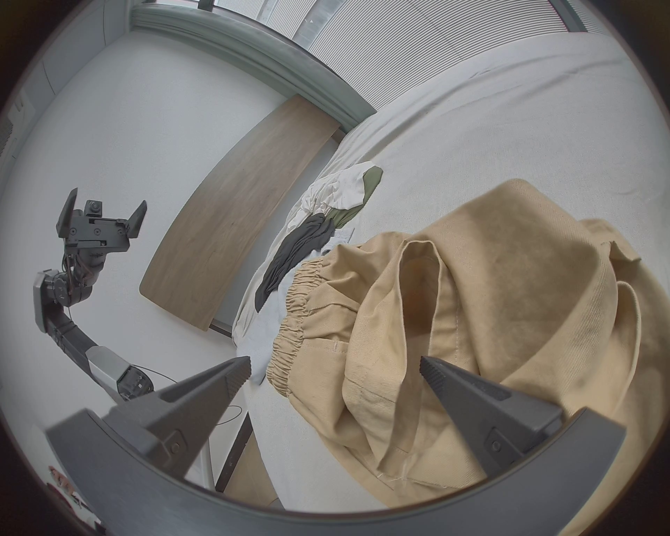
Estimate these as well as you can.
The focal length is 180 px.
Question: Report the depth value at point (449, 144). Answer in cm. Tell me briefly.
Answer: Maybe 23.4cm.

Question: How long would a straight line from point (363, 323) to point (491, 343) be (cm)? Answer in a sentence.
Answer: It's about 7.6cm.

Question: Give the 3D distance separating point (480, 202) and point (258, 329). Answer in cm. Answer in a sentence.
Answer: It's about 44.9cm.

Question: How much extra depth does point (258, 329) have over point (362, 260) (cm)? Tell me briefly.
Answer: Just about 23.3cm.

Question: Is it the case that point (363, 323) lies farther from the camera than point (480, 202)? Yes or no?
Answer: Yes

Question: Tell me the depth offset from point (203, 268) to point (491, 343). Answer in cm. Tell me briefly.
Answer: Just about -66.4cm.

